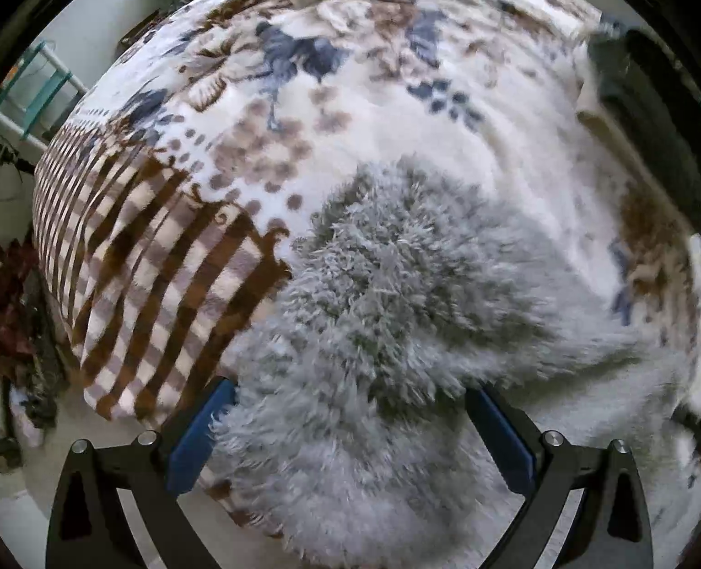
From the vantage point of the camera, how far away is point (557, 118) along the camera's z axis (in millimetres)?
195

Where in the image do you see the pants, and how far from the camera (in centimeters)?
(393,333), 10.9 centimeters

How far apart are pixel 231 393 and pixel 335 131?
177mm

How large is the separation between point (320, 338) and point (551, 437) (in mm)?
93

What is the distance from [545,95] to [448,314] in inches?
11.87

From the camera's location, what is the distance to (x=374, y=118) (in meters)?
0.182

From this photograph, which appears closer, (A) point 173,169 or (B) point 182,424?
(B) point 182,424

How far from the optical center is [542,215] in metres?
0.175

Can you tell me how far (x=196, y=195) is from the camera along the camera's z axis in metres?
0.161

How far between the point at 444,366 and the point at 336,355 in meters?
0.044

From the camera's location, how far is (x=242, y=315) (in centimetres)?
15.2

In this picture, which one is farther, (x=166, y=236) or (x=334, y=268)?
(x=166, y=236)

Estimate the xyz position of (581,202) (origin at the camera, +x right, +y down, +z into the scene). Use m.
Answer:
(0.210, -0.077, 0.180)

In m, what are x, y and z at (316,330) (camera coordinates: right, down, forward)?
(-0.014, 0.019, 0.111)

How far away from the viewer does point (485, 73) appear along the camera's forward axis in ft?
0.650

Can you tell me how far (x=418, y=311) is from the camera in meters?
0.111

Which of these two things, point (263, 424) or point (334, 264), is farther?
point (334, 264)

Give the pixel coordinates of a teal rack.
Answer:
(31, 100)

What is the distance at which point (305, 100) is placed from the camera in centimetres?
18.3
